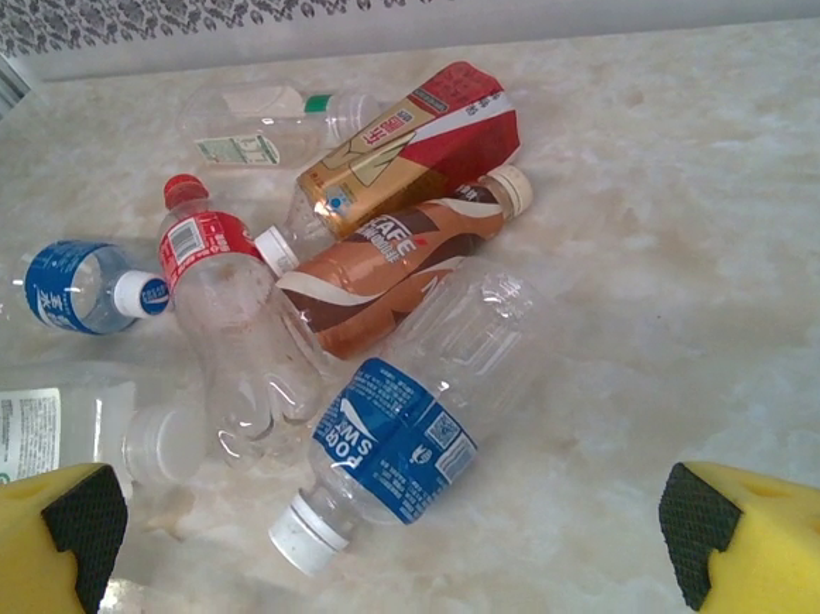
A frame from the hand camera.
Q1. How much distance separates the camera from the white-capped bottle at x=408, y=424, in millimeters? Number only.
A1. 237

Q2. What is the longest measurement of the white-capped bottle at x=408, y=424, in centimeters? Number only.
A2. 17.3

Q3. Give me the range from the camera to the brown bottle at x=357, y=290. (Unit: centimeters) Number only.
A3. 29.0

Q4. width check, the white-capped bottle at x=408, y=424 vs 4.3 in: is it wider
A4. no

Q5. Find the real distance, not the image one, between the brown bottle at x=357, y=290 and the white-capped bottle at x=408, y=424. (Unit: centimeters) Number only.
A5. 8.1

